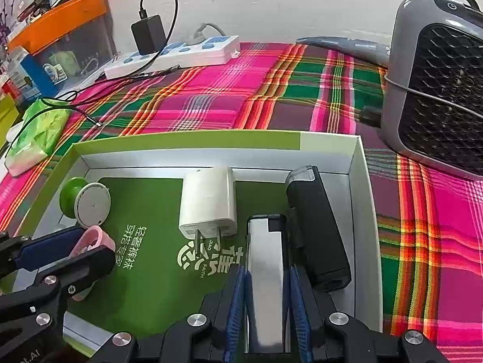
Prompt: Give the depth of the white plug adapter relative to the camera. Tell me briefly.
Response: 13.5 centimetres from the camera.

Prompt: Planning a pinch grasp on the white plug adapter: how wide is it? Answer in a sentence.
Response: I'd estimate 3.2 centimetres.

